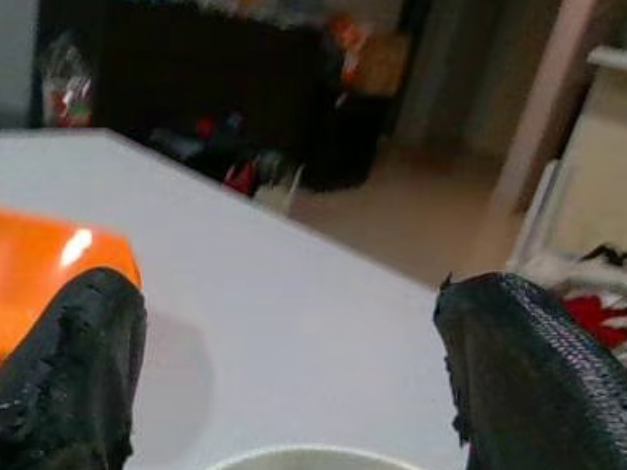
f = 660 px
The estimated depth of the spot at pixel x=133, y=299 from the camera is 0.091 m.
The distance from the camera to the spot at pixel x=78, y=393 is 0.066 m.
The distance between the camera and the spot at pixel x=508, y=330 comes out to 0.080 m.
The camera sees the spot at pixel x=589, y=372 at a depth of 0.071 m.
